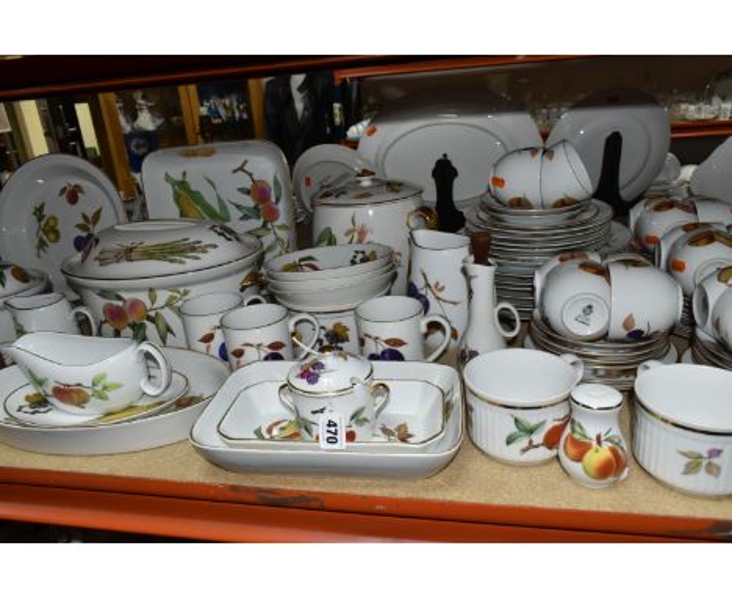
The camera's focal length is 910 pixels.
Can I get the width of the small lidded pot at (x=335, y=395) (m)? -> About 0.103 m, judging by the image.
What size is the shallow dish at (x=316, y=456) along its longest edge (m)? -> It comes to about 0.260 m.
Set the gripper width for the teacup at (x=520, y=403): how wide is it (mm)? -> Close to 109 mm.
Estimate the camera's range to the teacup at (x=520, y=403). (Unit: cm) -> Its depth is about 85.4 cm.
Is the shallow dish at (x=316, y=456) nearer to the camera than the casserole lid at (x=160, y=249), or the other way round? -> I'd say the shallow dish.
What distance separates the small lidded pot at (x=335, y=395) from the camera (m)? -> Approximately 0.882 m.
